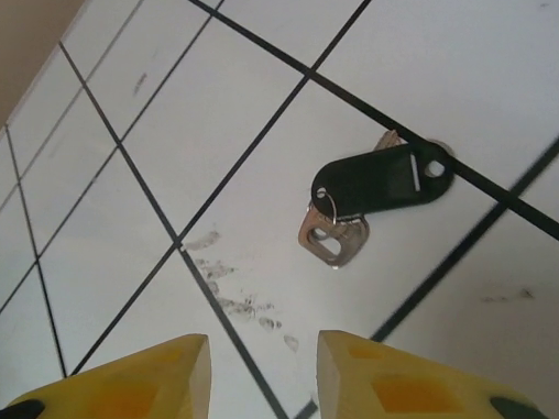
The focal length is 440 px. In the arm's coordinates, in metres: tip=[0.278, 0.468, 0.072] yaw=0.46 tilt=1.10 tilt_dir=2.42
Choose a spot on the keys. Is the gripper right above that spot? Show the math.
Keys: pixel (376, 190)
Spot straight below the gripper: (374, 377)
Error right in the picture ~ 0.012 m
Error up in the picture ~ 0.058 m
Picture right, in the arm's axes = (cos(yaw), sin(yaw)) = (cos(0.46), sin(0.46)) = (0.896, 0.444)
Picture up, in the arm's axes = (-sin(yaw), cos(yaw)) = (-0.444, 0.896)
Move = error right * picture right + error up * picture up = 0.012 * (0.896, 0.444) + 0.058 * (-0.444, 0.896) = (-0.015, 0.057) m
Target = tip + move = (0.278, 0.468) + (-0.015, 0.057) = (0.263, 0.525) m
Distance to move = sqrt((-0.015)**2 + 0.057**2) = 0.059 m
Lined up (within 0.02 m)? 0.059 >= 0.02, so no
